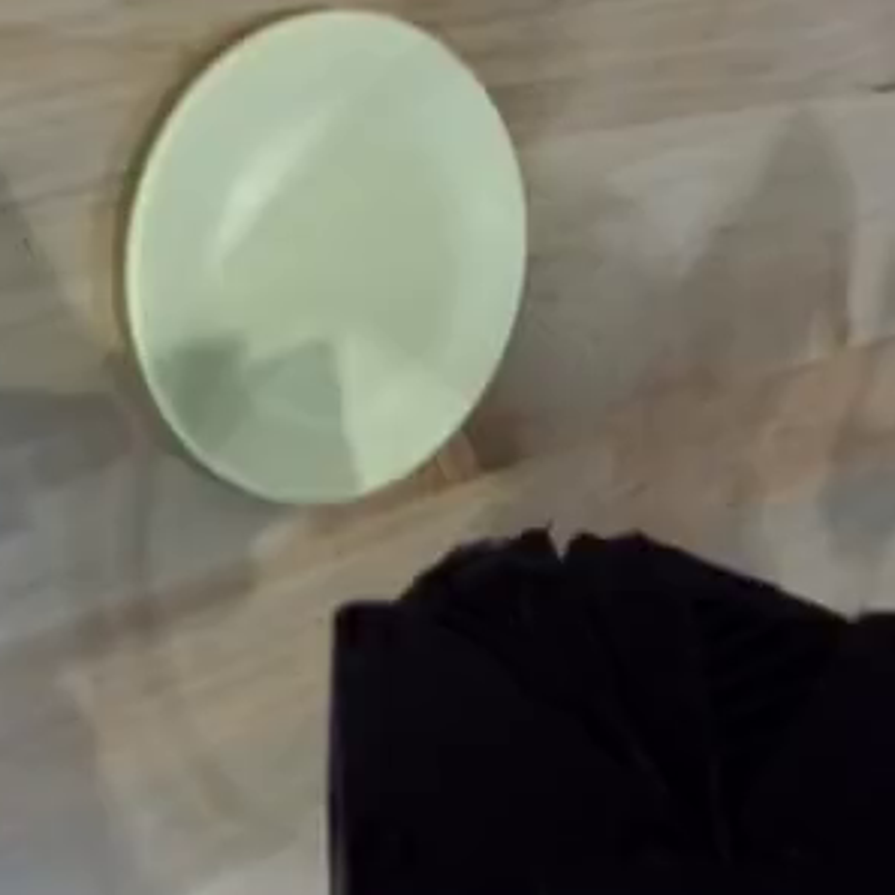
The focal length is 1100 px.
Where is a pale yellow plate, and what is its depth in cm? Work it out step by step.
Location: (326, 215)
Endpoints: (325, 13), (325, 501)
Apparent span = 501 - 13 = 488 px
True span ≈ 11.5 cm
Depth = focal length × true span / apparent span = 1100 × 11.5 / 488 = 25.9 cm
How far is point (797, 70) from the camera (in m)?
0.347
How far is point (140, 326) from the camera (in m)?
0.240
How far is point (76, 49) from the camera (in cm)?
22.4
